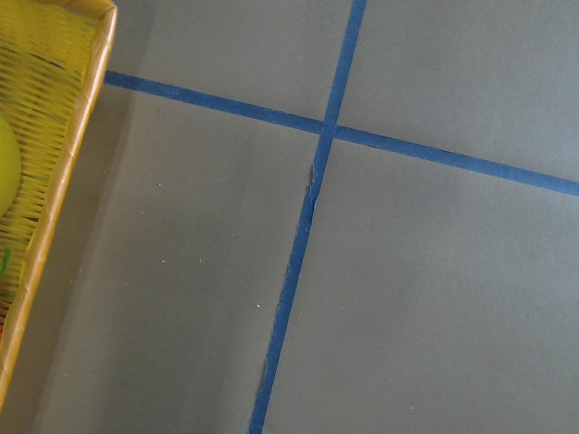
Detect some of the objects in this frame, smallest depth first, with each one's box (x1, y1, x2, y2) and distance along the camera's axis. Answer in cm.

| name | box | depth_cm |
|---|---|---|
| yellow woven basket | [0, 0, 117, 409] | 29.2 |
| yellow-green round object | [0, 116, 22, 217] | 29.2 |

